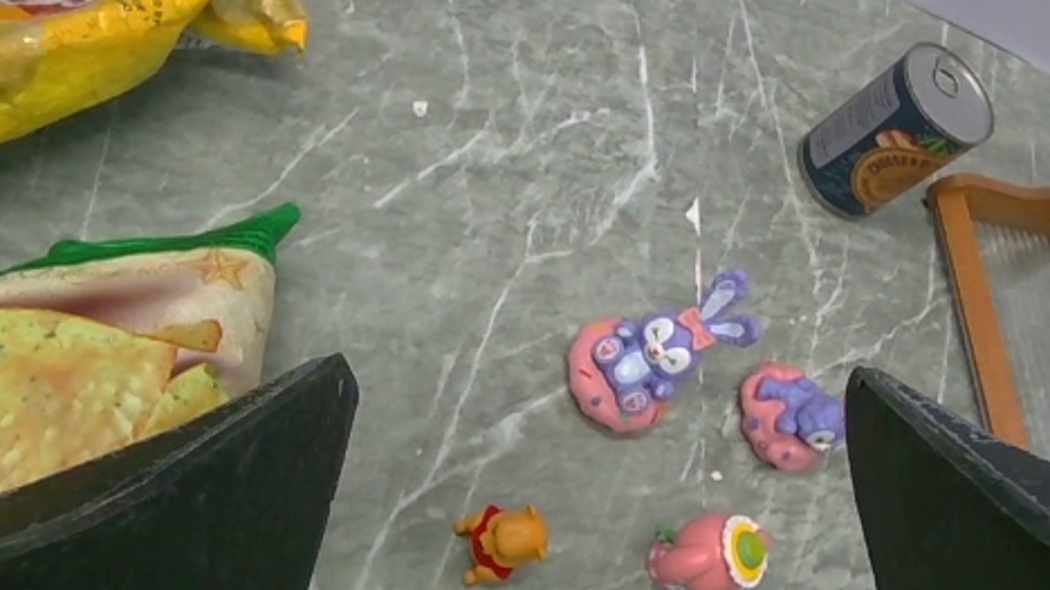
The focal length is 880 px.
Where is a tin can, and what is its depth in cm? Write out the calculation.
Position in the image: (925, 113)
Edges: (820, 197), (972, 74)
Span in pixels = √((972 - 820)² + (197 - 74)²) = 196 px
Physical span ≈ 12.4 cm
Distance = focal length × physical span / span in pixels = 880 × 12.4 / 196 = 55.7 cm
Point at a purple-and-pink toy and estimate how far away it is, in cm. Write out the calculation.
Position in the image: (629, 366)
Edges: (574, 394), (758, 321)
Span in pixels = √((758 - 574)² + (394 - 321)²) = 198 px
Physical span ≈ 9.9 cm
Distance = focal length × physical span / span in pixels = 880 × 9.9 / 198 = 44.0 cm
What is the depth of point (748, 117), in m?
0.607
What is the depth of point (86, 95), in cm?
33.8
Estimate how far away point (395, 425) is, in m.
0.405
